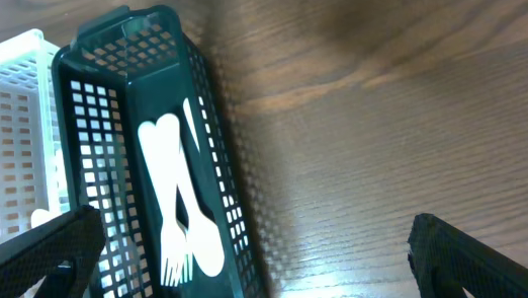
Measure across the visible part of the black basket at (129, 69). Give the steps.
Real span: about 13.4 cm
Edges: (68, 179), (227, 143)
Span in the image = sqrt((227 - 68)^2 + (179 - 143)^2) = 163 px
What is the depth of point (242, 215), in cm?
30.0
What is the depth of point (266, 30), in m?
0.324
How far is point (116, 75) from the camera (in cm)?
33.3
